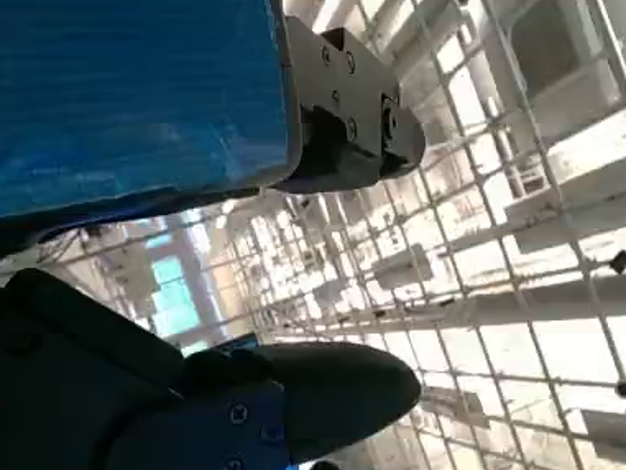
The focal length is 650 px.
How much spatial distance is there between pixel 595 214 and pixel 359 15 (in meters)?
2.264

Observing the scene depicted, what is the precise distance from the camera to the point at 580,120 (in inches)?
111.89

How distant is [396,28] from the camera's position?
4034 millimetres

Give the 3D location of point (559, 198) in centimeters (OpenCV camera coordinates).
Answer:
(115.9, -17.0, 308.0)

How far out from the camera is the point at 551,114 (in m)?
3.024

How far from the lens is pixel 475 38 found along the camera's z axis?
3.400m

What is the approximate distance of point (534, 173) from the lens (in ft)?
10.649

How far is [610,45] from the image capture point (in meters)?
2.550

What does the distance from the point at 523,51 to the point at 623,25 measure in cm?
60.7

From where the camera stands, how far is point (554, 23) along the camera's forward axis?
2.851 m

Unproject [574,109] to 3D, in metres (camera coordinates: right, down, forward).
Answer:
(1.142, -0.546, 2.889)

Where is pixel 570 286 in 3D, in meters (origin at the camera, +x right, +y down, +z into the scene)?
(1.252, 0.254, 3.145)

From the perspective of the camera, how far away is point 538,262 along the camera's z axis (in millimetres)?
3381

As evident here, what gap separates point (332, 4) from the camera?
169.70 inches
